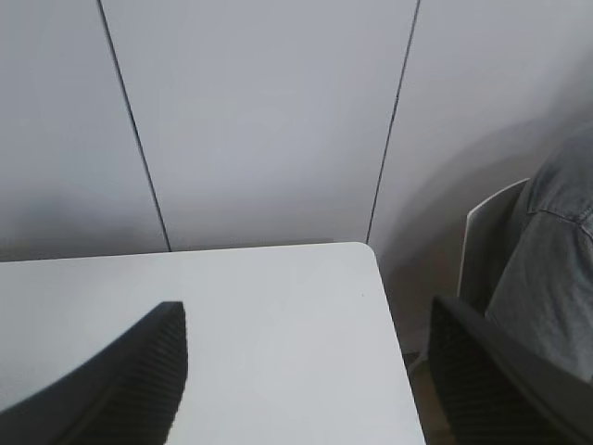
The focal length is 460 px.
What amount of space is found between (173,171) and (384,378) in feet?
1.381

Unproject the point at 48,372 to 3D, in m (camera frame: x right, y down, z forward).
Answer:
(-0.317, 0.212, 0.598)

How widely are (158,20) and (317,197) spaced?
355 millimetres

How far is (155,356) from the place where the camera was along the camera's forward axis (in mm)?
97

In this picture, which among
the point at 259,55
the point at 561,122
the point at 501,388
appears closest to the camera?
the point at 501,388

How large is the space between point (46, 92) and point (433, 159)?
0.541m

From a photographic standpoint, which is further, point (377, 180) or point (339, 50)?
point (377, 180)

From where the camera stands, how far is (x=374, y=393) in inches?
24.94

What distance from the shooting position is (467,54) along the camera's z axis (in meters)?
0.592

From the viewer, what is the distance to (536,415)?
71 millimetres

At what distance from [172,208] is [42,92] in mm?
246

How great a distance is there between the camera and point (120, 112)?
594 millimetres

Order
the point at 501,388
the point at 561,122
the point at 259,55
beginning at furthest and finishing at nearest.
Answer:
the point at 561,122, the point at 259,55, the point at 501,388

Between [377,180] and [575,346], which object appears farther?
[377,180]

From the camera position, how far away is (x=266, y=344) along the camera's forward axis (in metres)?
0.662

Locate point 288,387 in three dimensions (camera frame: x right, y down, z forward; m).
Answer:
(-0.011, 0.242, 0.625)

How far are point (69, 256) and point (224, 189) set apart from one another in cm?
29.6

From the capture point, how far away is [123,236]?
0.763 metres

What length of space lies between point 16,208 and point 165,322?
708mm

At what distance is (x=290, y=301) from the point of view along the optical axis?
0.716 m

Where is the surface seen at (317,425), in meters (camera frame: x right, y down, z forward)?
(0.026, 0.280, 0.596)

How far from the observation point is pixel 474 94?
64.1 centimetres

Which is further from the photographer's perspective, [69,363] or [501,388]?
[69,363]
